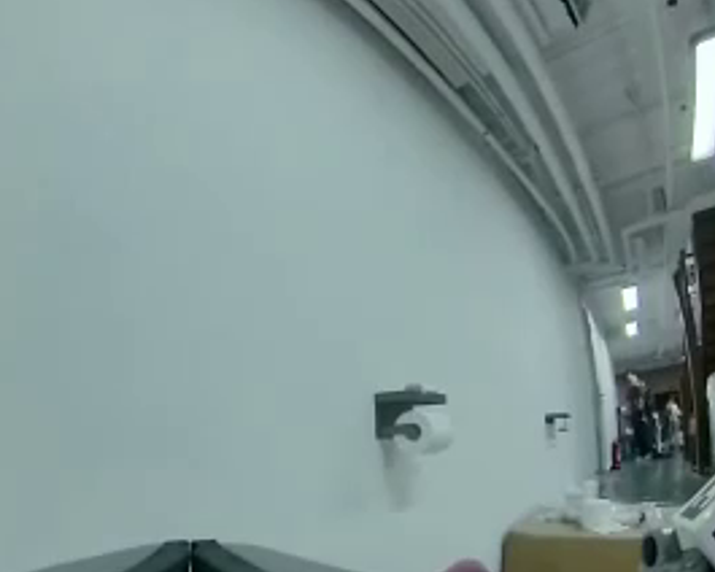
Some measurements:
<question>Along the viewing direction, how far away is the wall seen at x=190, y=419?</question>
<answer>51.4 centimeters</answer>
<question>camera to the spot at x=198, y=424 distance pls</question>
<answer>52.2 centimeters</answer>
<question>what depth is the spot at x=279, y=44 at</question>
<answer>105.8 centimeters</answer>
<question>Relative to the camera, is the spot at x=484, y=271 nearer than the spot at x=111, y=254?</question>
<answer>no</answer>
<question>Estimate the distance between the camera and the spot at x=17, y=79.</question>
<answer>42.8 centimeters</answer>
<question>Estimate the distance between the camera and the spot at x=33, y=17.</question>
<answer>47.6 centimeters</answer>
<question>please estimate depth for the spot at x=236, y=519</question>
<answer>53.0 centimeters</answer>
